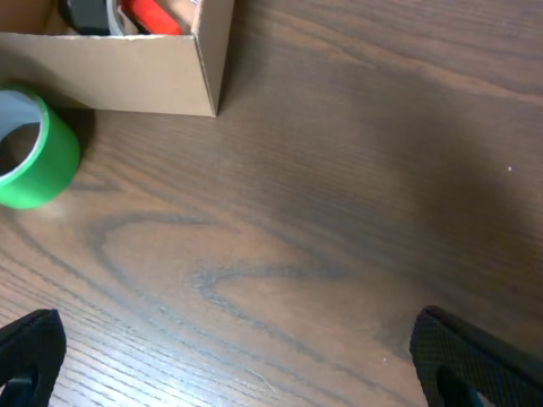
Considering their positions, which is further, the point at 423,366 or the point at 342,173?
the point at 342,173

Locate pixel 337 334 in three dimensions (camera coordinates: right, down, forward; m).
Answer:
(0.046, 0.092, 0.265)

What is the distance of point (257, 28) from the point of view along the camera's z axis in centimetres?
34.2

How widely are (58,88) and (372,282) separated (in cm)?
29.2

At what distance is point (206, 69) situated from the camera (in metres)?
0.246

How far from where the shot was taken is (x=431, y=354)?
8.8 centimetres

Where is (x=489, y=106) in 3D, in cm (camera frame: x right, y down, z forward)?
(17.9, -8.0, 32.1)

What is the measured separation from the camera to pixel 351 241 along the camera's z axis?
28.5 centimetres

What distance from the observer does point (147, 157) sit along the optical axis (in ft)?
0.988

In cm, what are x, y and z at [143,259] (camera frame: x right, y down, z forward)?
(-10.0, 4.3, 27.7)

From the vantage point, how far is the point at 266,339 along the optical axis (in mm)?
262

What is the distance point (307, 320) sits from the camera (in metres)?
0.267

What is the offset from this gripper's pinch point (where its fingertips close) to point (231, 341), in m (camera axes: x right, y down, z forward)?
(-0.019, 0.065, 0.167)

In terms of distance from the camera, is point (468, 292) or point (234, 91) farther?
point (234, 91)

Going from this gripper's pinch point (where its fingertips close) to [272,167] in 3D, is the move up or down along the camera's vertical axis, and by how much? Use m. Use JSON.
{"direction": "up", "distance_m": 0.063}

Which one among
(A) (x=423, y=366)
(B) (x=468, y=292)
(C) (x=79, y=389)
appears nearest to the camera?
(A) (x=423, y=366)

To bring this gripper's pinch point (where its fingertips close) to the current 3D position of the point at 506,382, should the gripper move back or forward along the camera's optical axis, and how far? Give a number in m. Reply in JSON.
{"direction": "back", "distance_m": 0.029}

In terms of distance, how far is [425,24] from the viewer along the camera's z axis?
0.345 metres

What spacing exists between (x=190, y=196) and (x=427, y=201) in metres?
0.185

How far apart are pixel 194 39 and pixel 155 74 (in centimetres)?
5.2

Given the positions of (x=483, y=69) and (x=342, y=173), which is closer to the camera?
(x=342, y=173)

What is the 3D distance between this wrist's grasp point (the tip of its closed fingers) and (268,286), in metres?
0.181

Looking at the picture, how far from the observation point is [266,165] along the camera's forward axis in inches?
11.86

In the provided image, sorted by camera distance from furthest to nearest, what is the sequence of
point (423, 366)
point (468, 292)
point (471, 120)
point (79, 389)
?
point (471, 120) → point (468, 292) → point (79, 389) → point (423, 366)

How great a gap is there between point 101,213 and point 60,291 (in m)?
0.067

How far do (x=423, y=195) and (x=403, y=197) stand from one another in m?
0.016

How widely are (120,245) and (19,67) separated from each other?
6.10 inches
